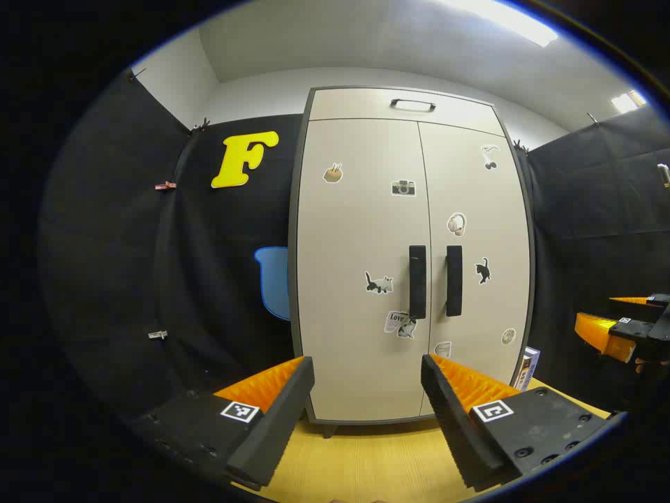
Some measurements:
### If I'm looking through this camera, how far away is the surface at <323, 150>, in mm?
430

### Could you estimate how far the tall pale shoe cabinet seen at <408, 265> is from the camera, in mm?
394

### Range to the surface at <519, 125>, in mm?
835

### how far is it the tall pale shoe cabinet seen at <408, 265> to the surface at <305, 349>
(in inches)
10.9

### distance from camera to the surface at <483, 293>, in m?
0.372

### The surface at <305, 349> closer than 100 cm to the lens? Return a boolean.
true

